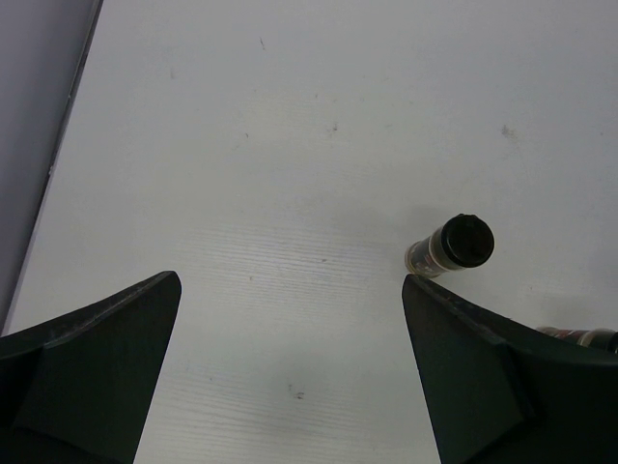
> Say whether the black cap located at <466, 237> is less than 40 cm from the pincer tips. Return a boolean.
True
